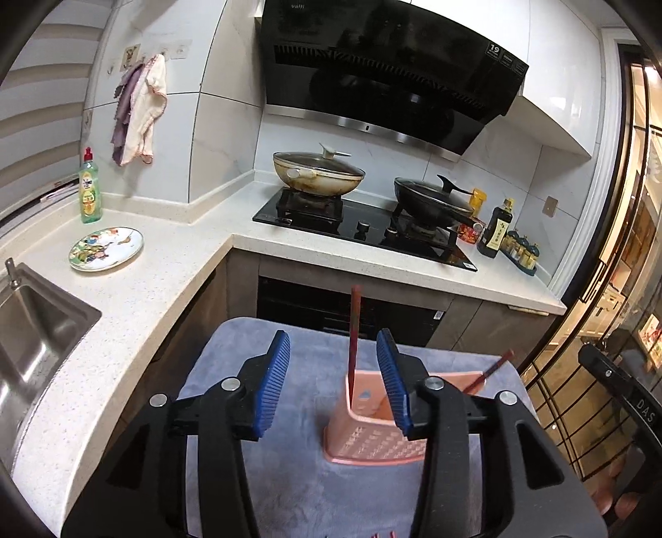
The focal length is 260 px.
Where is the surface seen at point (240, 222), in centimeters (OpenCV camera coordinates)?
(-26.1, -13.4, 68.9)

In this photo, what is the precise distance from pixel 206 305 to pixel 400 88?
3.194ft

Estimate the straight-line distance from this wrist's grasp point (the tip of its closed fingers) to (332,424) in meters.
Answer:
0.211

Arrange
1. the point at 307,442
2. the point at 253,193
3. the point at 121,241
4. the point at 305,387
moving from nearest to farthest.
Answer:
1. the point at 307,442
2. the point at 305,387
3. the point at 121,241
4. the point at 253,193

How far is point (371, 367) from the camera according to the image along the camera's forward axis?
1.436ft

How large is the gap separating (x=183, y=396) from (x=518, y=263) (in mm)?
1337

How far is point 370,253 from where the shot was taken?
703 millimetres

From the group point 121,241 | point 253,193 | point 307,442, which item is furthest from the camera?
point 253,193

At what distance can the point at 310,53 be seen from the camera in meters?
0.637

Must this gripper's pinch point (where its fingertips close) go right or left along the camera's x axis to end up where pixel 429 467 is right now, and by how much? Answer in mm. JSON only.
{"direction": "right", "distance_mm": 24}

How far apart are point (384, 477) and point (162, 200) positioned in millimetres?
796

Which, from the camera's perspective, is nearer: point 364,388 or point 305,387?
point 364,388

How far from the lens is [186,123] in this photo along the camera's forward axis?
48.3 centimetres

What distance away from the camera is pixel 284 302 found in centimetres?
74.6

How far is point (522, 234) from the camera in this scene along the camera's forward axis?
40.85 inches

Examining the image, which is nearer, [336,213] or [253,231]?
[253,231]

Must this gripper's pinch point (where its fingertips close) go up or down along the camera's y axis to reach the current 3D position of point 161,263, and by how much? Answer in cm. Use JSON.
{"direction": "up", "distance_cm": 4.5}

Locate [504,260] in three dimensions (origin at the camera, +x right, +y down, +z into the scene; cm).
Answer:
(81.9, -4.0, 100.9)

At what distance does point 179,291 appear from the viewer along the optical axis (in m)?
0.393

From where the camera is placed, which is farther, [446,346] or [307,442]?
[446,346]

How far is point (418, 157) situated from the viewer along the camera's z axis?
1048mm

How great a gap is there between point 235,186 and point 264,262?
40.9 centimetres

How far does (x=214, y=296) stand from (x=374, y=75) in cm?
91.3

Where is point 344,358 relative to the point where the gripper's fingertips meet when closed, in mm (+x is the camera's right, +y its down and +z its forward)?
(23, 129, 315)

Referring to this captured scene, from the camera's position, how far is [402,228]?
906mm

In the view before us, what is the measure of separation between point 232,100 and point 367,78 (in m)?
0.494

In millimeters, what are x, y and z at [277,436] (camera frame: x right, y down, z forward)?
(-75, 232, 291)
